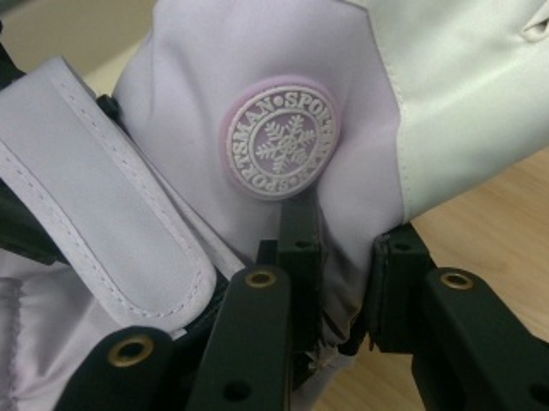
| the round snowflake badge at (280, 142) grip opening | 2.1 cm |
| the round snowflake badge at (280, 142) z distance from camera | 7.7 cm |
